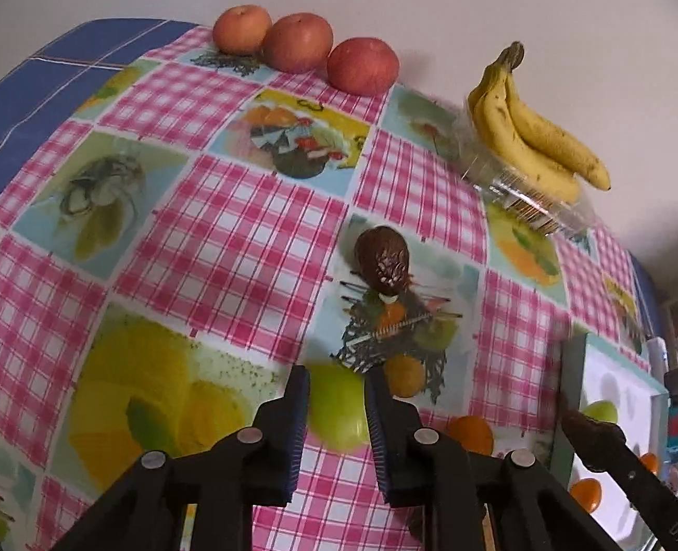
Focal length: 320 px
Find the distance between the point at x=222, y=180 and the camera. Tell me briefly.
Roughly 21.4 centimetres.
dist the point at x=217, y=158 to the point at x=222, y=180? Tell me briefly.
Approximately 2.4 centimetres.
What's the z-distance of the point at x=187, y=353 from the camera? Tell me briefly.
16.0 centimetres, roughly.
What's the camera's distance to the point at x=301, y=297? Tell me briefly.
Estimated at 19.6 centimetres.
